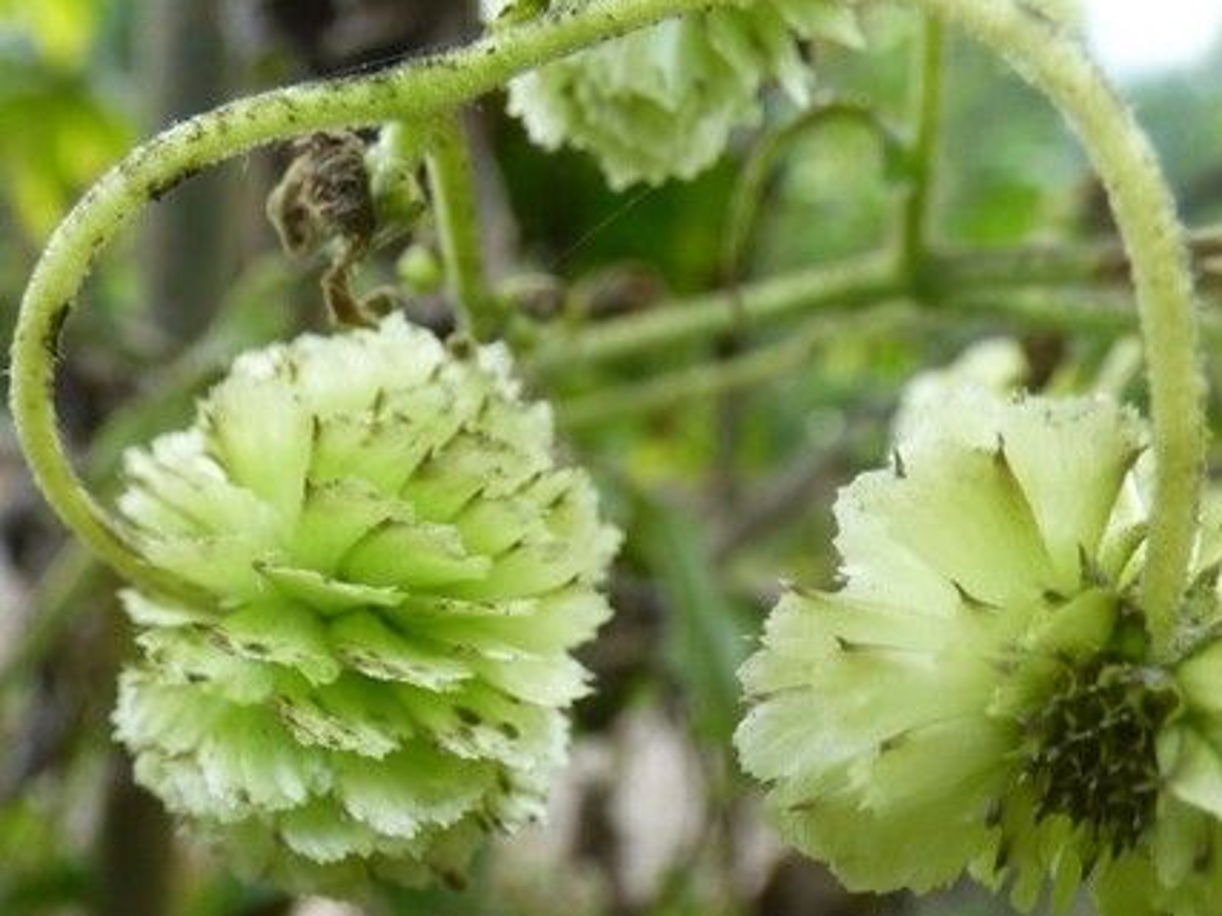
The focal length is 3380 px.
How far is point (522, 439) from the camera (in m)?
0.190
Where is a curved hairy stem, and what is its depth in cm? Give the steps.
Pixel: (596, 27)
Edges: (55, 233), (1154, 173)
Size in the image = √((1154 - 55)² + (233 - 173)²) = 1101 px
Physical size ≈ 5.3 cm
Distance from the camera = focal length · physical size / size in the image = 3380 · 5.3 / 1101 = 16.3 cm
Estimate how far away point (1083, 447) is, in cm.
17.2
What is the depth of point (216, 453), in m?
0.188
